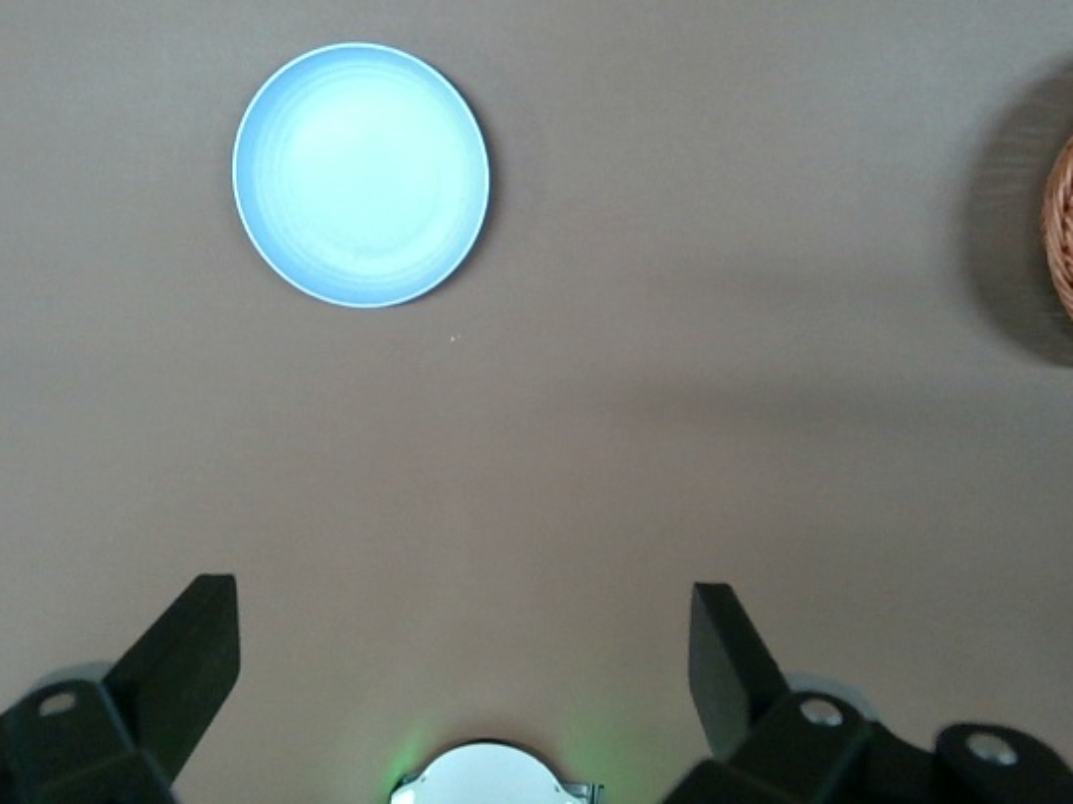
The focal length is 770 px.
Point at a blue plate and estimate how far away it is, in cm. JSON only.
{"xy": [358, 153], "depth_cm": 60.3}
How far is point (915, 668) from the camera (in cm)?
67.7
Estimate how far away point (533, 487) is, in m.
0.662
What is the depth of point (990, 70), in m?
0.570
